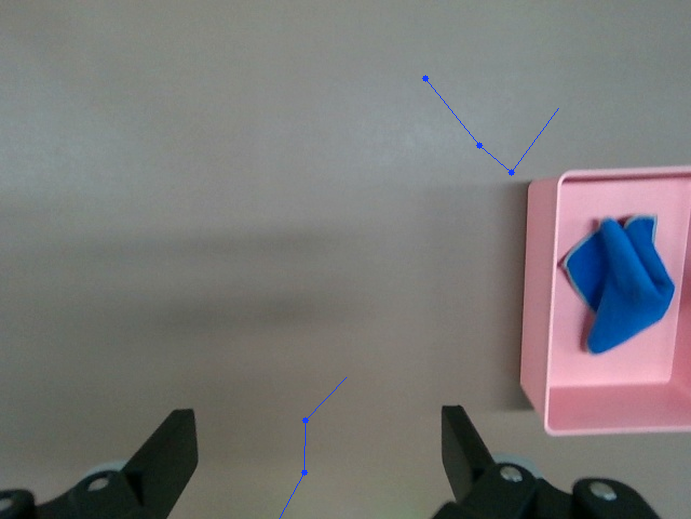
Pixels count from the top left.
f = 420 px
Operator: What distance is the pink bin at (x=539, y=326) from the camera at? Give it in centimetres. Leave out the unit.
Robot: 53.1
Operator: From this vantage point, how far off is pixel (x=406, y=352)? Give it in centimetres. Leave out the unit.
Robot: 60.4
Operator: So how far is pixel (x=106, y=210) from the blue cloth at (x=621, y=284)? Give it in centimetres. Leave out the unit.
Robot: 69.5
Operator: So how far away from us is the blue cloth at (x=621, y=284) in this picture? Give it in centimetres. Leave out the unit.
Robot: 54.0
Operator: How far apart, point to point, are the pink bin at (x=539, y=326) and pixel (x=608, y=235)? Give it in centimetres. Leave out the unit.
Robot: 15.3
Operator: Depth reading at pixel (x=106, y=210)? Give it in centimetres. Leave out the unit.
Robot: 56.8
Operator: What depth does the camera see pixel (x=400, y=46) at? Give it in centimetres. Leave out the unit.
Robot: 52.6
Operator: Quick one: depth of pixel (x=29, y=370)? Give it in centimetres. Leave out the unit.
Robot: 61.3
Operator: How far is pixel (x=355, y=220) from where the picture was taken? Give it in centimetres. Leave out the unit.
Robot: 56.7
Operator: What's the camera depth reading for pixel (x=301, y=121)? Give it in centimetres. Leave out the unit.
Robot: 54.3
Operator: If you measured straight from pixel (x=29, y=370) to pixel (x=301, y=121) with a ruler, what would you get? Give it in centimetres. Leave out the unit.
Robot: 54.1
